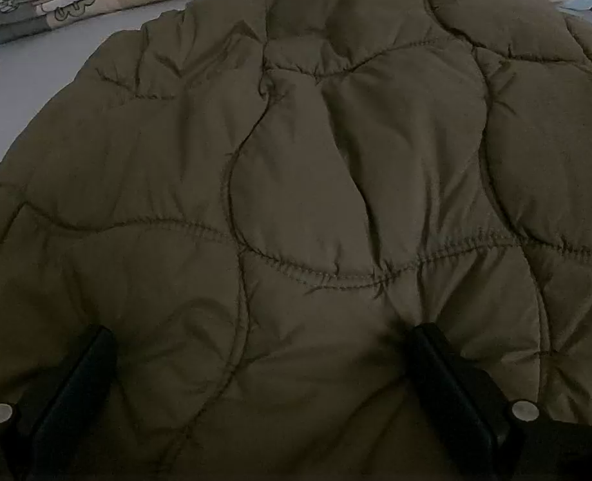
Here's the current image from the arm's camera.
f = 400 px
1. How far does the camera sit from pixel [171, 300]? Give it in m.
Approximately 0.109 m
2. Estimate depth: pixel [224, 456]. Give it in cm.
Approximately 8.7 cm
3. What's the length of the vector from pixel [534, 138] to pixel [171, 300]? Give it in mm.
Approximately 131 mm
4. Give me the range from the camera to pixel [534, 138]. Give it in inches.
Approximately 4.6 in
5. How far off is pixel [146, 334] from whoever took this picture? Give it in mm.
Approximately 104 mm
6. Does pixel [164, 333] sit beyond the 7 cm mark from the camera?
Yes
